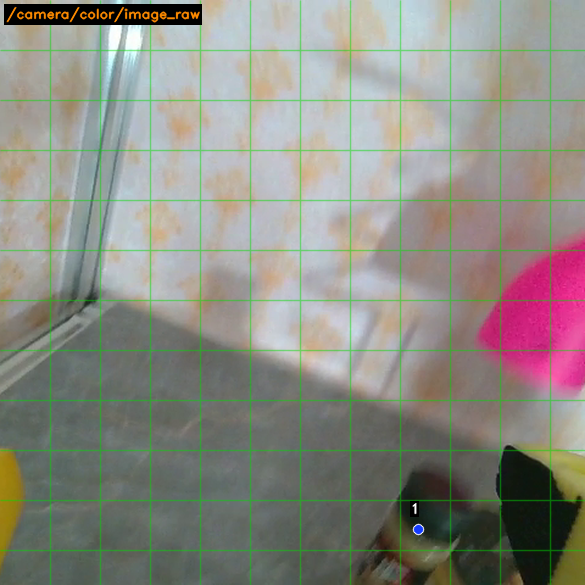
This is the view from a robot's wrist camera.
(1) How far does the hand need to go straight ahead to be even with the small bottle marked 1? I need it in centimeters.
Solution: 11 cm ahead.
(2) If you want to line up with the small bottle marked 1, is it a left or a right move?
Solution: Right, I think.
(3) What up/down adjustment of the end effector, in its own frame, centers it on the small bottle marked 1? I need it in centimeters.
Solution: A correction of 16 cm down.
